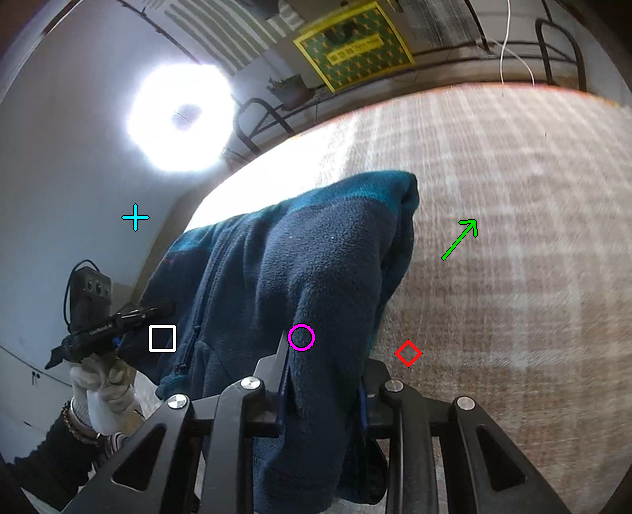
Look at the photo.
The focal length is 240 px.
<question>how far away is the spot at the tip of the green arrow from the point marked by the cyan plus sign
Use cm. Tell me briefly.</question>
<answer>It's about 283.3 cm.</answer>
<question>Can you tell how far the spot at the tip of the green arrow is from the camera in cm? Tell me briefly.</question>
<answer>16.4 cm, roughly.</answer>
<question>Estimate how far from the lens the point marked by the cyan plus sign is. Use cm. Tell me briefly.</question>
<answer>The camera is 200.2 cm from the point marked by the cyan plus sign.</answer>
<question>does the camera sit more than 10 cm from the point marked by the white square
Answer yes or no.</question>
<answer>yes</answer>
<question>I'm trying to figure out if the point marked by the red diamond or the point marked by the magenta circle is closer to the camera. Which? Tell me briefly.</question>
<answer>The point marked by the magenta circle is closer to the camera.</answer>
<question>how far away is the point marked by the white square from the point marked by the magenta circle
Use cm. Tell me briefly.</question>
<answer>It's about 22.3 cm.</answer>
